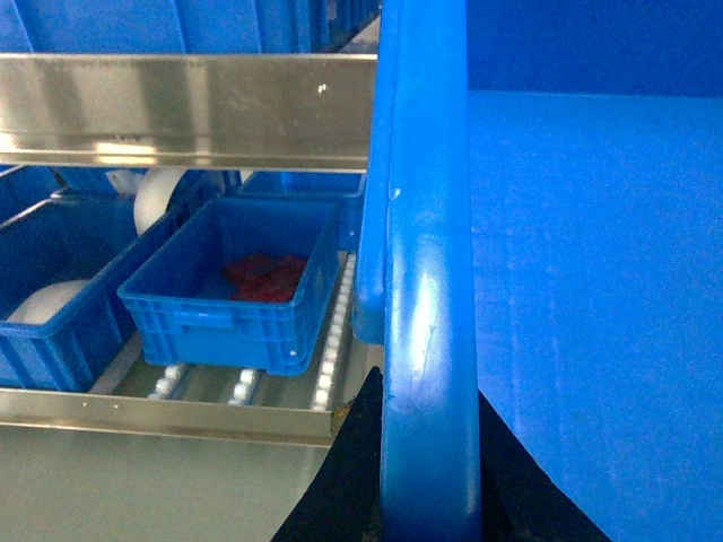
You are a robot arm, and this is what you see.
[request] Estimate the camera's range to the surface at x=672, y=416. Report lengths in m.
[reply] 0.218
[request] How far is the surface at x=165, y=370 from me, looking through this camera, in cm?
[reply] 90.7
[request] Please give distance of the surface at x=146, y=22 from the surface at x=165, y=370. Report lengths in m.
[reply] 0.689
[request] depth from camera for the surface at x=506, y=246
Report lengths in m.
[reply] 0.253
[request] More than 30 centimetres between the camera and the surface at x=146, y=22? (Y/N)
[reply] Y
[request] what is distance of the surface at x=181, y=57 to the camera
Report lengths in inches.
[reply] 14.9
